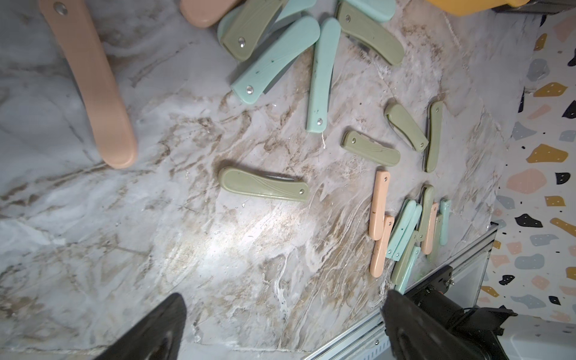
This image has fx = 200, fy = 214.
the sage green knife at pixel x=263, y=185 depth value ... 19.9cm.
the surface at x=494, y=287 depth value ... 56.7cm.
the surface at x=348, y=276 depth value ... 31.0cm.
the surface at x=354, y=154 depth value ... 25.2cm.
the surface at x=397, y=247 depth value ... 33.3cm.
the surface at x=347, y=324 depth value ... 34.3cm.
